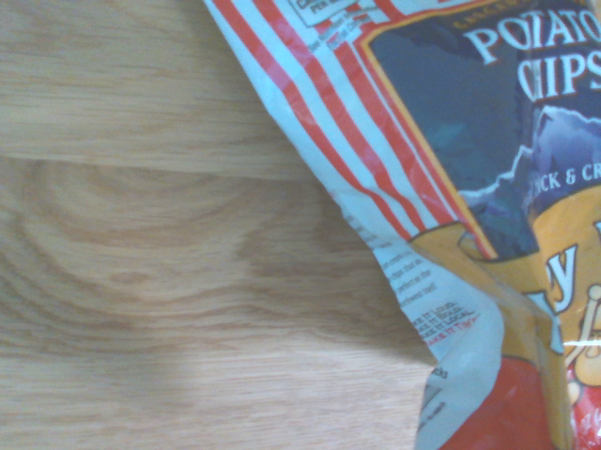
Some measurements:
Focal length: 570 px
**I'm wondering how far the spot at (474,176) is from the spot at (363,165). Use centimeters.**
2.5 cm.

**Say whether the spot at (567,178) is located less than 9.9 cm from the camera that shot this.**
No.

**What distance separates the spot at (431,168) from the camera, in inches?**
4.8 in.

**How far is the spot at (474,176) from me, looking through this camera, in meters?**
0.119 m.

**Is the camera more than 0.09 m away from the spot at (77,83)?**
Yes.

